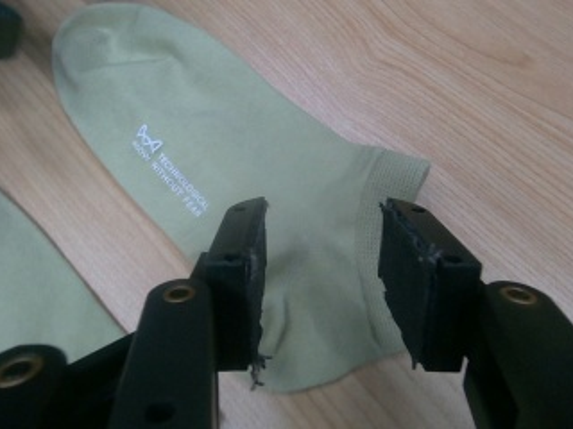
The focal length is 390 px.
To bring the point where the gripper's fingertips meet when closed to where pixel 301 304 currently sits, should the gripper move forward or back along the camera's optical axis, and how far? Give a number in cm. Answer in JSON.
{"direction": "forward", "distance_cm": 2.9}

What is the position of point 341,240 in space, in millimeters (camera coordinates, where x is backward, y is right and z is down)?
(-149, 21, 10)

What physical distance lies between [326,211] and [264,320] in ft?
0.157

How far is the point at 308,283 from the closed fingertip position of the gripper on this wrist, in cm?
3.7

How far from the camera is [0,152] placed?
0.168 metres

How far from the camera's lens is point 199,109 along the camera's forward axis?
0.171 meters

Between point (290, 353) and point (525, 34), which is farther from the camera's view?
point (525, 34)

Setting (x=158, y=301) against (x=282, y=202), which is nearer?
(x=158, y=301)

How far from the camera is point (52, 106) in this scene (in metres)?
0.175

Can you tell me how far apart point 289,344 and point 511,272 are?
0.085 metres

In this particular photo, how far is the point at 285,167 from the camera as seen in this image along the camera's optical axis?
0.527 ft

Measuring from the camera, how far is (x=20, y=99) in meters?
0.177

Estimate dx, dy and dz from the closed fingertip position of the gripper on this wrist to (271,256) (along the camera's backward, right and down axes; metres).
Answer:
(-0.036, -0.014, 0.010)

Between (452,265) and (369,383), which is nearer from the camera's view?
(452,265)

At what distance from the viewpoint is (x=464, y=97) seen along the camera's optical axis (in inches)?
6.63

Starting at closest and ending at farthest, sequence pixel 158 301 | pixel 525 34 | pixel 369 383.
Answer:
1. pixel 158 301
2. pixel 369 383
3. pixel 525 34

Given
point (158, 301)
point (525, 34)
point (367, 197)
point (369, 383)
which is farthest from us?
point (525, 34)

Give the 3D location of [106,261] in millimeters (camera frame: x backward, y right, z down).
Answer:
(-150, -69, 18)

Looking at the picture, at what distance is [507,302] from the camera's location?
0.067 metres

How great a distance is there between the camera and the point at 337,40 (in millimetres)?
181

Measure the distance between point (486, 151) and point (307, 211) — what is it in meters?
0.078

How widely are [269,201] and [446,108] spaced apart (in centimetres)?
8.7

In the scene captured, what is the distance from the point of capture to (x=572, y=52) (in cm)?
17.4

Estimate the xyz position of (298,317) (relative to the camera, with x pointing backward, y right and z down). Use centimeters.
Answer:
(-14.0, 0.4, 3.7)

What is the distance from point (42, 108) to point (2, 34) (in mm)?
44

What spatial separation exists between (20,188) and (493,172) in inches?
7.67

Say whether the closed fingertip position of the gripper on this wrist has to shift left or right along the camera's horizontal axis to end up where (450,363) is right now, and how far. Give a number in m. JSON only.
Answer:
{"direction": "right", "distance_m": 0.023}
